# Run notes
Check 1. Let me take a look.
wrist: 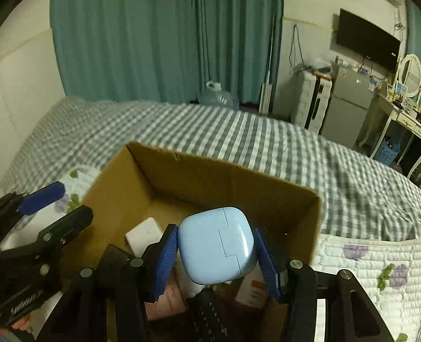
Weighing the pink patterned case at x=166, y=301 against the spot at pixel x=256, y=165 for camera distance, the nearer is the pink patterned case at x=166, y=301.
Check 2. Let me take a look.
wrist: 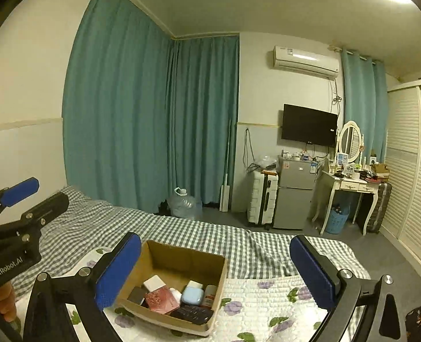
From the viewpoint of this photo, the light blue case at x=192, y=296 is 33.4 centimeters away.
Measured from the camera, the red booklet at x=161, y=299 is 31.4 centimeters away.
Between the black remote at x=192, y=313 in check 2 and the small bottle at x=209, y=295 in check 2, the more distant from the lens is the small bottle.
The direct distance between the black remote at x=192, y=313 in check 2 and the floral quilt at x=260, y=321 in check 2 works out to 17.4 centimeters.
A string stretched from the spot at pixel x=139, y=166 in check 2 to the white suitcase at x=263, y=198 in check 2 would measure 134.1 centimeters.
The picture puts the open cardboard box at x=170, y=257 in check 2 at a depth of 42.9 centimeters.
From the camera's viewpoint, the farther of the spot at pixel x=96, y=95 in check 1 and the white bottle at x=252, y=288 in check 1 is the spot at pixel x=96, y=95 in check 1.
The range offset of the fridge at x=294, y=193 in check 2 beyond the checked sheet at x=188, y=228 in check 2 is 111.3 centimeters.
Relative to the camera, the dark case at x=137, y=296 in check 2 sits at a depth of 32.6 centimeters.
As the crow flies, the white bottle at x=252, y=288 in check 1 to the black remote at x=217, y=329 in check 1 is 6.1 centimeters.
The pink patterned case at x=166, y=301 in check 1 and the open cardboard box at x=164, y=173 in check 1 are 14.7 centimeters apart.
